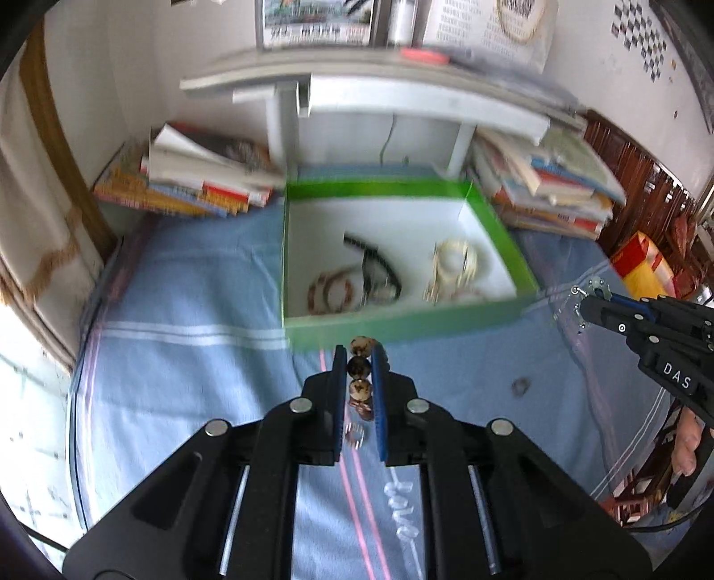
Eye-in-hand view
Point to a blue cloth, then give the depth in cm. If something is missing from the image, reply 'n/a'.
column 201, row 379, 25.0 cm
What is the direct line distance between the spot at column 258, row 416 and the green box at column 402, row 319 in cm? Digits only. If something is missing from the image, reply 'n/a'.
17.0
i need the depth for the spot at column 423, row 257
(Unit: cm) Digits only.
37.1
